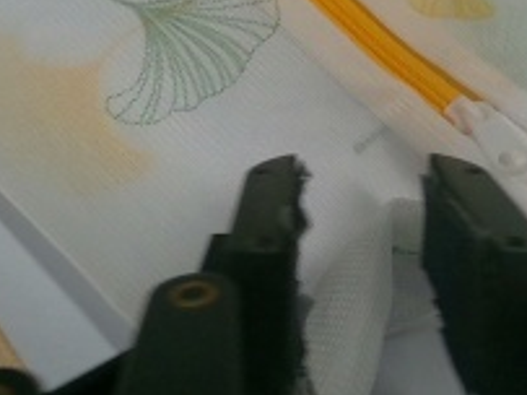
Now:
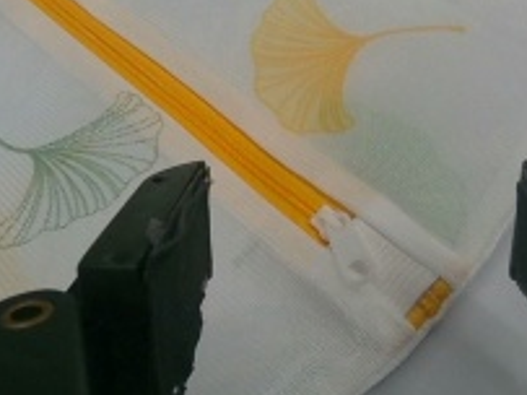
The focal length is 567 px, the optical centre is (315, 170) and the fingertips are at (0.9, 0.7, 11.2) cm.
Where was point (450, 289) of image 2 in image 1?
out of view
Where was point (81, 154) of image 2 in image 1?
[196, 19]
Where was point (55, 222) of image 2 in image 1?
[184, 102]
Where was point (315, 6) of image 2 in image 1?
out of view
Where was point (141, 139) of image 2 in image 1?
out of view
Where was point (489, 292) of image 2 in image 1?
out of view
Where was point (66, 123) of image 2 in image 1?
out of view
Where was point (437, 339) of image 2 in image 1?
out of view
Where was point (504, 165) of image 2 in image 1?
out of view
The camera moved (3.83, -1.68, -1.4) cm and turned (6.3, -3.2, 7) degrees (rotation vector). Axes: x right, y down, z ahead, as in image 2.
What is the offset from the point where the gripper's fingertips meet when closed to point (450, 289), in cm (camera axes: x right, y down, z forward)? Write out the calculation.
Same point in image 1: out of view, so can't triangulate
Estimated depth ≈ 13.4 cm
Right of the camera = (x − centre x) × depth / focal length = (450 − 315) × 13.4 / 567 = 3.2 cm
Down from the camera = (y − centre y) × depth / focal length = (289 − 170) × 13.4 / 567 = 2.8 cm
From the fingertips = (right, down, depth) − fingertips = (3.2, 2.8, 13.4) − (0.9, 0.7, 11.2) = (2.3, 2.1, 2.2) cm
Between the fingers? no
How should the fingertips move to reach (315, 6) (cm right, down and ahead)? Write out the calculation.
Same point in image 1: out of view, so can't triangulate
Estimated depth ≈ 18.2 cm
Right of the camera = (x − centre x) × depth / focal length = (315 − 315) × 18.2 / 567 = 0.0 cm
Down from the camera = (y − centre y) × depth / focal length = (6 − 170) × 18.2 / 567 = -5.3 cm
From the fingertips = (right, down, depth) − fingertips = (0.0, -5.3, 18.2) − (0.9, 0.7, 11.2) = (-0.9, -6.0, 7.0) cm
Between the fingers? no
